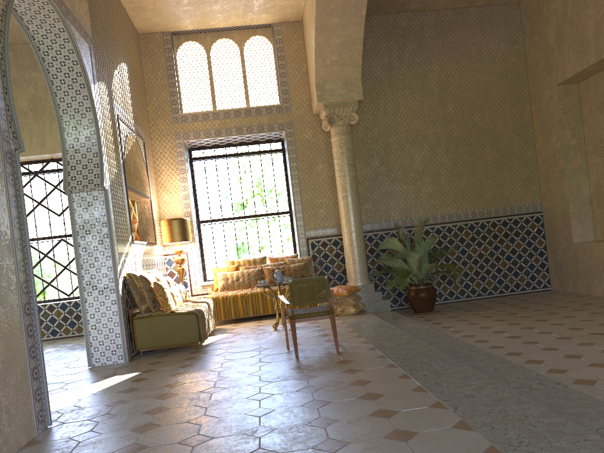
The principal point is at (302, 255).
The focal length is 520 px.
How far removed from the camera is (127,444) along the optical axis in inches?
196

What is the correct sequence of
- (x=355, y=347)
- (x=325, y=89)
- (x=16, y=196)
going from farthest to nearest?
(x=325, y=89) → (x=355, y=347) → (x=16, y=196)

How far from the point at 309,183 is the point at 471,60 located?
231 inches

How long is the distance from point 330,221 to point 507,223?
514 centimetres

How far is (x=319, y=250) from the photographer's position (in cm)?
1462

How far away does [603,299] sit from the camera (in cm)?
1242

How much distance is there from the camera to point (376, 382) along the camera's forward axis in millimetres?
6136

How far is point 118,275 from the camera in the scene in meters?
9.30

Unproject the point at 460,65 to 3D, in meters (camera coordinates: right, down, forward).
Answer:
(4.54, -5.43, 14.92)

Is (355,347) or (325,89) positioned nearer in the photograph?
(355,347)

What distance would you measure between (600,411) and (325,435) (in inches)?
104

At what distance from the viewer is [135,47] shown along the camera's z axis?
1349 cm

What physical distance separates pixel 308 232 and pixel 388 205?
7.89ft

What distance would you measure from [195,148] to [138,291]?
654 centimetres

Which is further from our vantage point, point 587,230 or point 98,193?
point 587,230

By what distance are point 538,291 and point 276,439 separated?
1265 cm

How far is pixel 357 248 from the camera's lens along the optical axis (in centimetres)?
1377

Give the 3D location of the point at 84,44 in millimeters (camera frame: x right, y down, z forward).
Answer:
(-3760, -3652, 9034)

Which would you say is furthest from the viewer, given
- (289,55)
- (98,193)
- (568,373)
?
(289,55)

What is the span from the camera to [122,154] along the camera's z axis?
10757 mm

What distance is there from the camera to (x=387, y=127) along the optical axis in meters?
14.8

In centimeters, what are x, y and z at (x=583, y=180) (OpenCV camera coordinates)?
(746, -200, 1383)

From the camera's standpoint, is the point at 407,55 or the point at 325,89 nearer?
the point at 325,89
